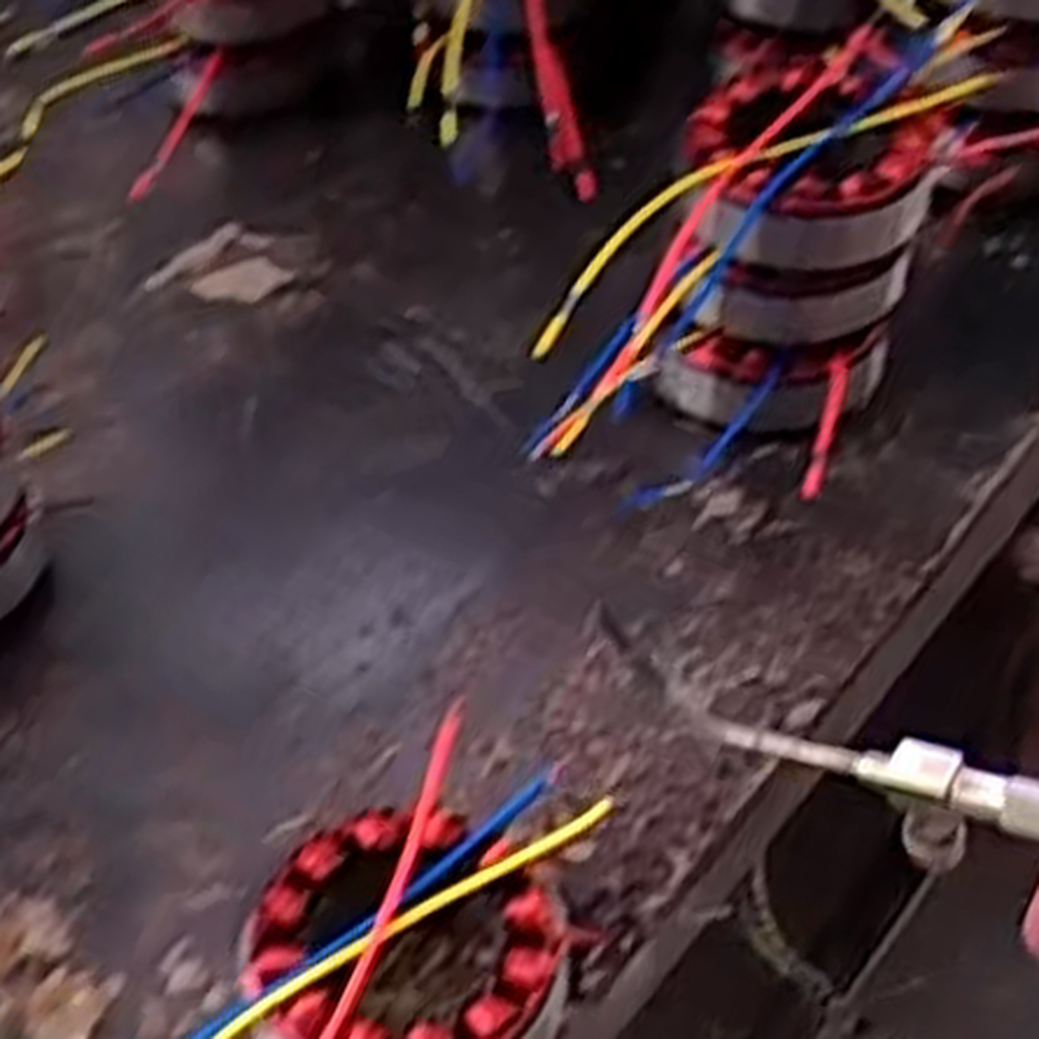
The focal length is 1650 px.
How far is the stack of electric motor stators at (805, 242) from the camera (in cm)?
61.3
